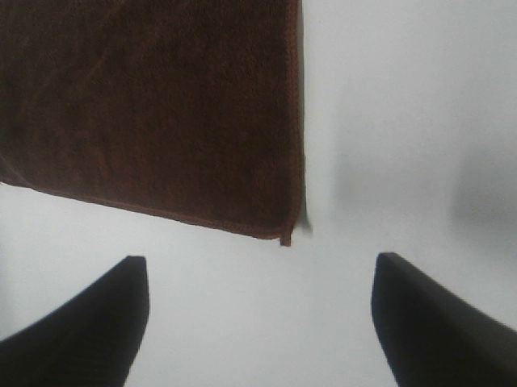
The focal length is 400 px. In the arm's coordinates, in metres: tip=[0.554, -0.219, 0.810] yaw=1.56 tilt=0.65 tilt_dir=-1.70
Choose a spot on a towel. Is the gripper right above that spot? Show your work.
Towel: at (161, 105)
Going straight down, the gripper lands at: (350, 216)
Error right in the image: about -0.119 m
Error up in the image: about 0.038 m
Image right, in the arm's axes = (cos(yaw), sin(yaw)) = (cos(1.56), sin(1.56)) = (0.011, 1.000)
Image up, in the arm's axes = (-sin(yaw), cos(yaw)) = (-1.000, 0.011)
Move = error right * image right + error up * image up = -0.119 * (0.011, 1.000) + 0.038 * (-1.000, 0.011) = (-0.039, -0.119) m
New position = tip + move = (0.554, -0.219) + (-0.039, -0.119) = (0.515, -0.338) m
Distance to move = sqrt((-0.039)^2 + (-0.119)^2) = 0.125 m
Lined up (within 0.02 m)? 0.125 >= 0.02, so no
